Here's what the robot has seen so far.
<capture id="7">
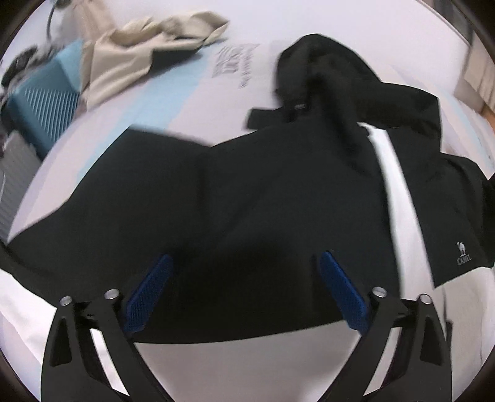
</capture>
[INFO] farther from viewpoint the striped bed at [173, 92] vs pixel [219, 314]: striped bed at [173, 92]
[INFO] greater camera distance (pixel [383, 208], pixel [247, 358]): pixel [383, 208]
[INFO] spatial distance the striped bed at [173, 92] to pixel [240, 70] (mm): 145
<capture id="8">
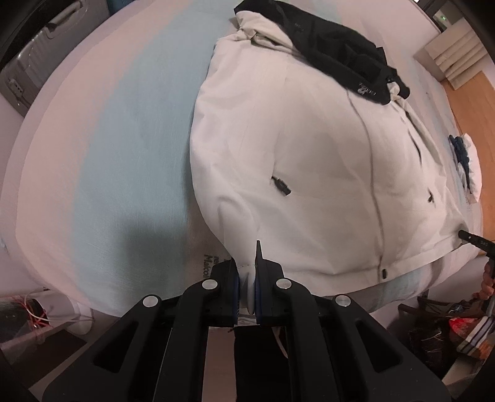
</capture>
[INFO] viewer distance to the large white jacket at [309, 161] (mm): 230
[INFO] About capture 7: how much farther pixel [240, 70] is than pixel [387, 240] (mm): 204
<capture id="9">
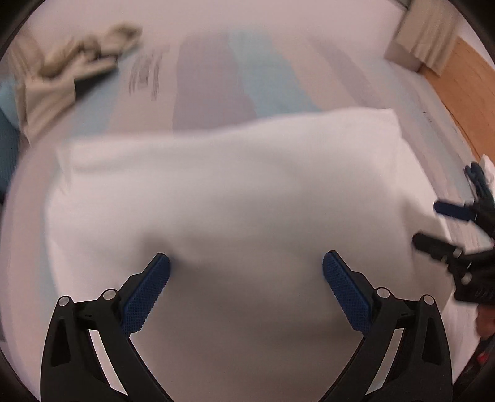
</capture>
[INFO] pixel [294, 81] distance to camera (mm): 356
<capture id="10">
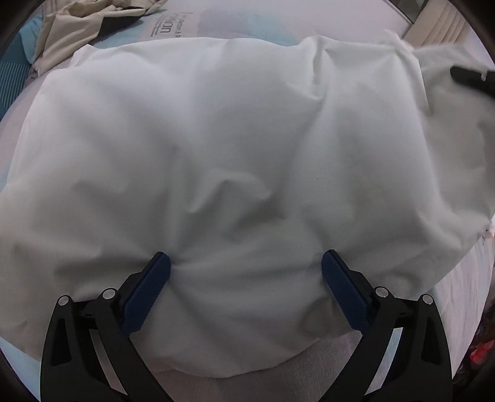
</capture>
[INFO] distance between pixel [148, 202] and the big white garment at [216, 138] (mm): 61
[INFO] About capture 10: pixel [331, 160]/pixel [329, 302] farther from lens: pixel [331, 160]
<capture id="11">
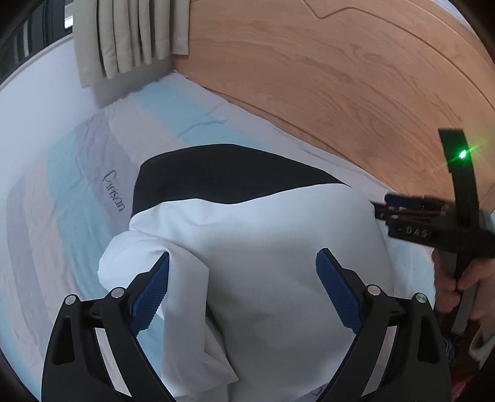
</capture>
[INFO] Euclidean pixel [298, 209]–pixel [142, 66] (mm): 850
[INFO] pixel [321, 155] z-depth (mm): 450
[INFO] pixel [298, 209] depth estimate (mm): 173
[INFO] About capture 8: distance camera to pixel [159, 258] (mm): 182
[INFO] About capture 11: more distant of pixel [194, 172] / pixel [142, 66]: pixel [142, 66]
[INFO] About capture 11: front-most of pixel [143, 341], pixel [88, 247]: pixel [143, 341]
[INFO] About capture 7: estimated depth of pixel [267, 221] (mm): 139
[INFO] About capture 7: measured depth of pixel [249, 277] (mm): 119
